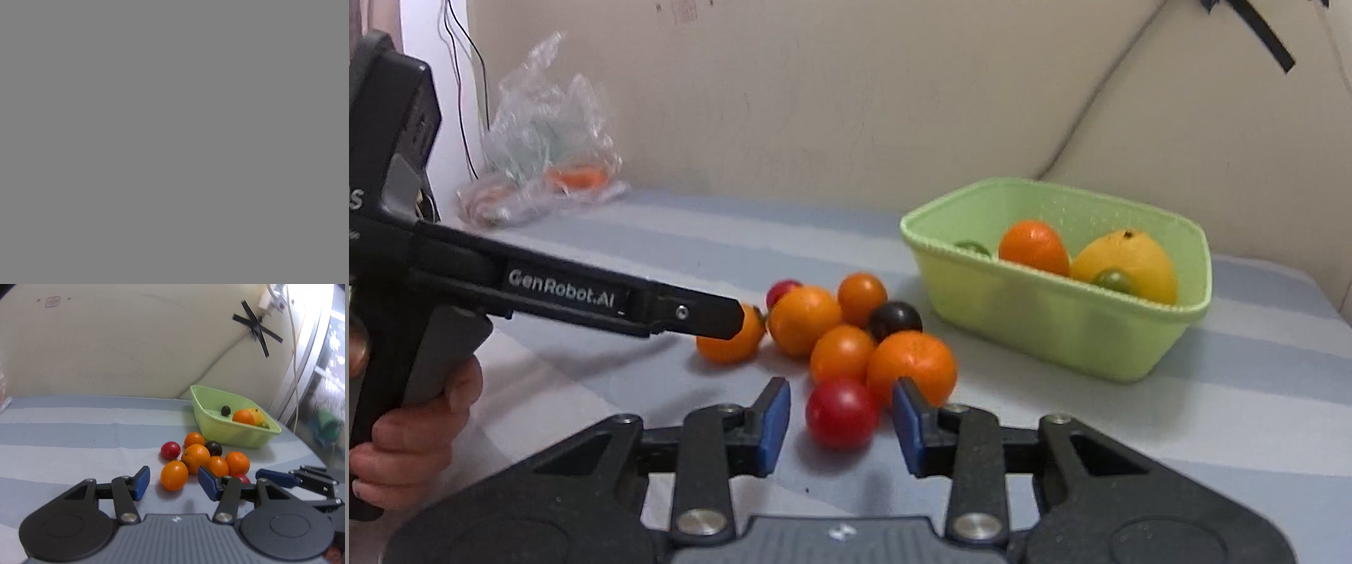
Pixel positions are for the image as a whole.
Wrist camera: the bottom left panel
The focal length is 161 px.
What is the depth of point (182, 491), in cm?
17.3
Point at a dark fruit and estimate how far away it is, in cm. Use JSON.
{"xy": [226, 410], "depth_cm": 36.1}
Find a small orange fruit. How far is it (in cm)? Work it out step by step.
Position in the image: (174, 475)
Endpoints: (163, 487), (185, 465)
Span in pixels = sqrt((185 - 163)^2 + (487 - 465)^2) = 31 px
True span ≈ 3.3 cm
Depth = focal length * true span / span in pixels = 161 * 3.3 / 31 = 17.1 cm
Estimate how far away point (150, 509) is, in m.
0.145
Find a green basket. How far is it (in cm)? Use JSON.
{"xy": [233, 432], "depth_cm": 24.3}
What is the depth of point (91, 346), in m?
0.255
